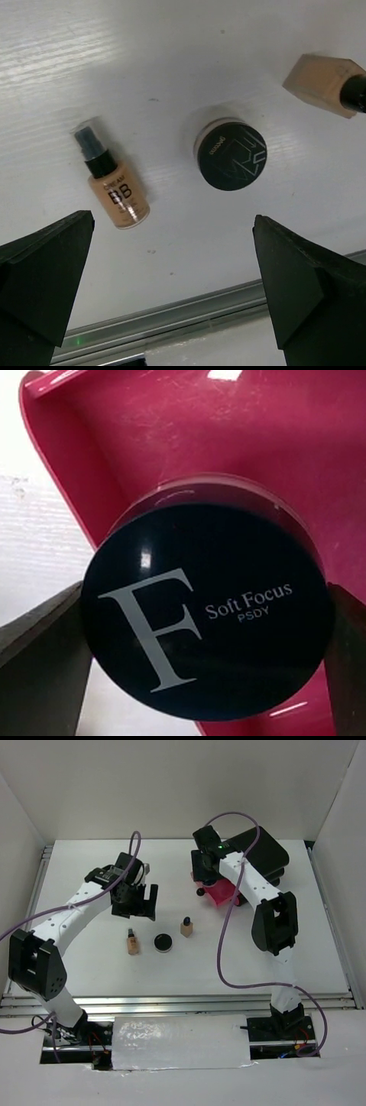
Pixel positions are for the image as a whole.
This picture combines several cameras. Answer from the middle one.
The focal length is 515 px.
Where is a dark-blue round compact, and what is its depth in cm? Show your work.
Location: (207, 609)
Opposite edges: (81, 611), (332, 611)
Span in pixels = 332 − 81 = 251 px
Physical span ≈ 6.3 cm
Distance = focal length × physical span / span in pixels = 515 × 6.3 / 251 = 12.9 cm
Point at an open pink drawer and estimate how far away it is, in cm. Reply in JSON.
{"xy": [321, 377], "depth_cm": 22.4}
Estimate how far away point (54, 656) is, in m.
0.112
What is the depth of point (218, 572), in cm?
12.3
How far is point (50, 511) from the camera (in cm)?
25.5
